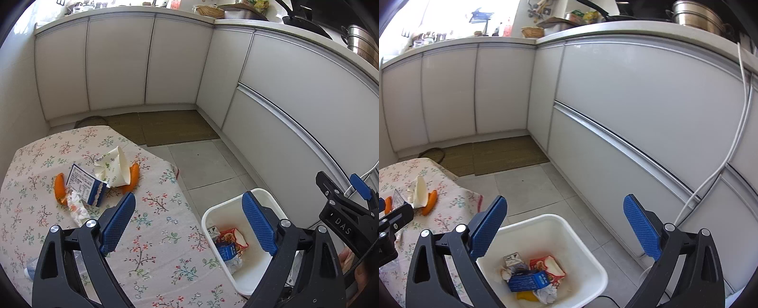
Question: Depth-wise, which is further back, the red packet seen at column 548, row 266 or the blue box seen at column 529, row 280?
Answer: It's the red packet.

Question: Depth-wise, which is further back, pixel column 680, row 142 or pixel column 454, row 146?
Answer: It's pixel column 454, row 146.

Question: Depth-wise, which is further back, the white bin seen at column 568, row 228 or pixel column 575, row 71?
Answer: It's pixel column 575, row 71.

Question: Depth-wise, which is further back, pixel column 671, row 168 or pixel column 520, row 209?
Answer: It's pixel column 520, row 209.

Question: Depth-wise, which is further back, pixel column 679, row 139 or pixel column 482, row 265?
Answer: It's pixel column 679, row 139.

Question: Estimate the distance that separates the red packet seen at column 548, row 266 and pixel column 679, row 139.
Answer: About 50.3 centimetres, straight-line.

